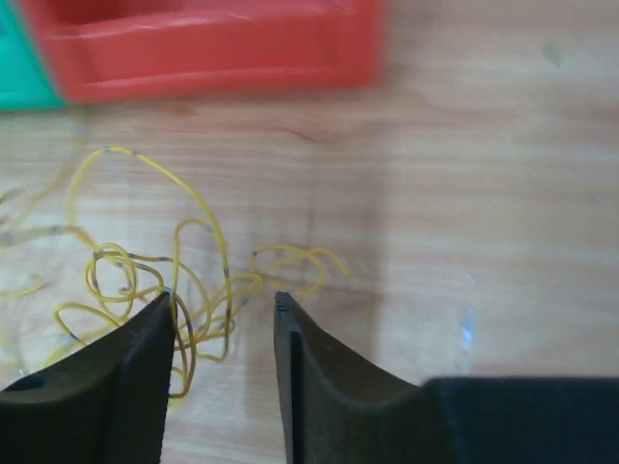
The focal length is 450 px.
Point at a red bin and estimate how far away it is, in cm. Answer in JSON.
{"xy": [128, 48], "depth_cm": 15.6}
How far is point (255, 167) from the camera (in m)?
0.185
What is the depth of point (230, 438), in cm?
17.9
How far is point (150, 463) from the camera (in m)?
0.106
